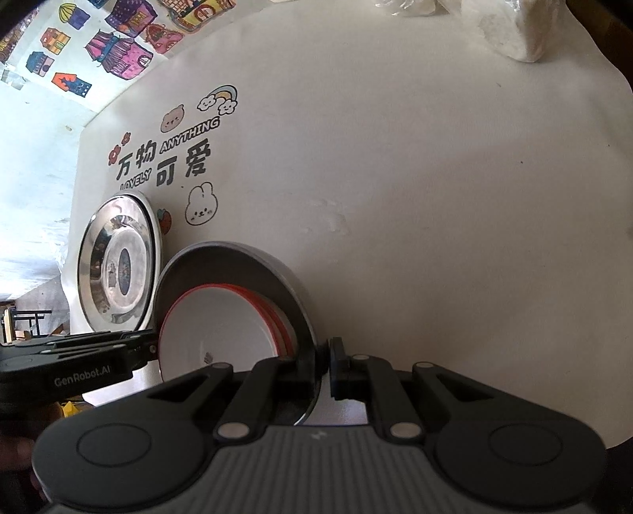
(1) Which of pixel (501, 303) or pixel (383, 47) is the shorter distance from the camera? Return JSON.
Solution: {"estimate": "pixel (501, 303)"}
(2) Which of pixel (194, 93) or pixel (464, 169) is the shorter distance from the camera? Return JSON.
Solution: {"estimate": "pixel (464, 169)"}
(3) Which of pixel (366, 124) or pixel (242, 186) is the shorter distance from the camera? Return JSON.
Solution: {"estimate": "pixel (366, 124)"}
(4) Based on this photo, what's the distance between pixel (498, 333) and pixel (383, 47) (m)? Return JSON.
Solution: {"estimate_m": 0.251}
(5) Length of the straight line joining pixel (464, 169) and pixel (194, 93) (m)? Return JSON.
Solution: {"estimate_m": 0.294}
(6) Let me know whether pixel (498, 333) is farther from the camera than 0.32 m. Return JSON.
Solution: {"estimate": false}
